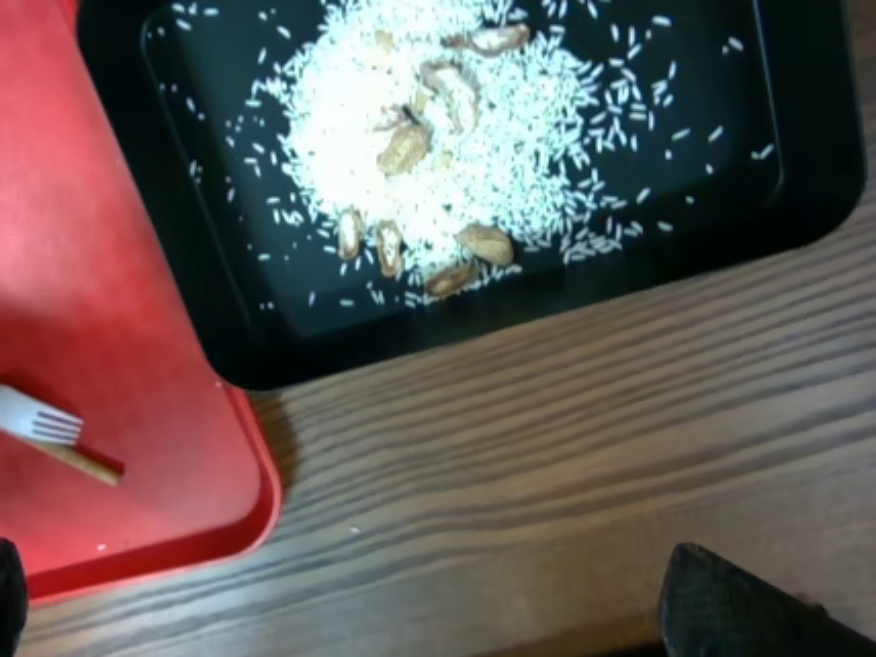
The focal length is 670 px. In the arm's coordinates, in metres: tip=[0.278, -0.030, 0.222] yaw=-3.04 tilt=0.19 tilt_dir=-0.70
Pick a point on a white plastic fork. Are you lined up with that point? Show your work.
White plastic fork: at (23, 414)
Where the gripper would land: (408, 264)
Offset right in the image: about -0.208 m
Offset up in the image: about -0.090 m
Image right, in the arm's axes = (cos(yaw), sin(yaw)) = (cos(-3.04), sin(-3.04)) = (-0.995, -0.101)
Image up, in the arm's axes = (-sin(yaw), cos(yaw)) = (0.101, -0.995)
Move = offset right * image right + offset up * image up = -0.208 * (-0.995, -0.101) + (-0.090) * (0.101, -0.995) = (0.198, 0.111) m
Goal = tip + move = (0.278, -0.030) + (0.198, 0.111) = (0.476, 0.081) m
Length of the move = sqrt(0.198^2 + 0.111^2) = 0.227 m
Lined up (within 0.02 m)? 0.227 >= 0.02, so no
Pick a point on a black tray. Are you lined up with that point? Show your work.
Black tray: at (778, 93)
Where the gripper would land: (408, 264)
Offset right in the image: about 0.147 m
Offset up in the image: about 0.077 m
Image right, in the arm's axes = (cos(yaw), sin(yaw)) = (cos(-3.04), sin(-3.04)) = (-0.995, -0.101)
Image up, in the arm's axes = (-sin(yaw), cos(yaw)) = (0.101, -0.995)
Move = offset right * image right + offset up * image up = 0.147 * (-0.995, -0.101) + 0.077 * (0.101, -0.995) = (-0.138, -0.091) m
Goal = tip + move = (0.278, -0.030) + (-0.138, -0.091) = (0.140, -0.121) m
Length of the move = sqrt((-0.138)^2 + (-0.091)^2) = 0.165 m
Lined up (within 0.02 m)? 0.165 >= 0.02, so no
